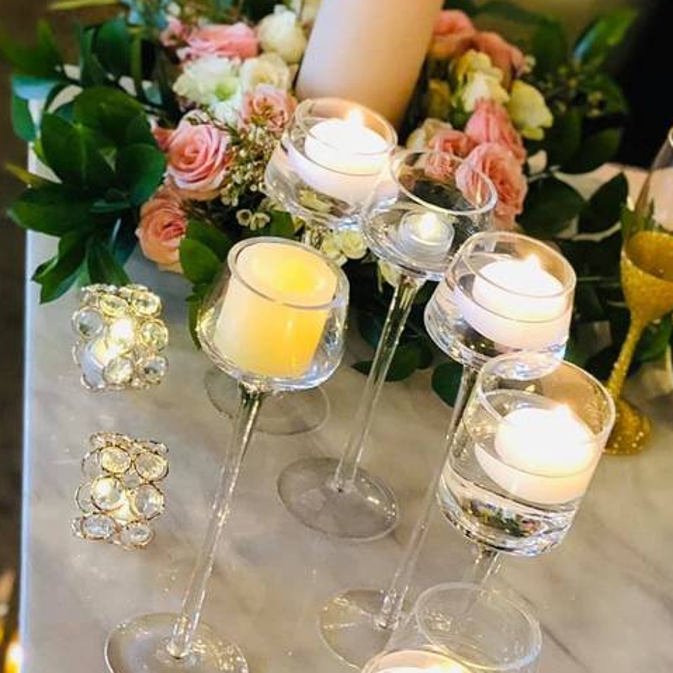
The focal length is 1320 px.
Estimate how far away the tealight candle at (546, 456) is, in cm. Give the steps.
Edges: (474, 455), (601, 455)
Actual size ≈ 6.6 cm
Size in pixels = 601 − 474 = 127 px
Depth = focal length × actual size ÷ size in pixels = 1320 × 6.6 ÷ 127 = 68.6 cm
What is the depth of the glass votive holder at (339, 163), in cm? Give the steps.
Edges: (358, 104), (301, 220)
Actual size ≈ 8.5 cm
Size in pixels = √((358 − 301)² + (220 − 104)²) = 129 px
Depth = focal length × actual size ÷ size in pixels = 1320 × 8.5 ÷ 129 = 87.0 cm
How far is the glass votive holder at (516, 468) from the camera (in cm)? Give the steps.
Edges: (567, 361), (493, 552)
Actual size ≈ 10.8 cm
Size in pixels = √((567 − 493)² + (552 − 361)²) = 205 px
Depth = focal length × actual size ÷ size in pixels = 1320 × 10.8 ÷ 205 = 69.5 cm
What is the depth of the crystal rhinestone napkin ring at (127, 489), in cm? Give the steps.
Edges: (130, 436), (111, 544)
Actual size ≈ 6.7 cm
Size in pixels = √((130 − 111)² + (544 − 436)²) = 110 px
Depth = focal length × actual size ÷ size in pixels = 1320 × 6.7 ÷ 110 = 80.4 cm
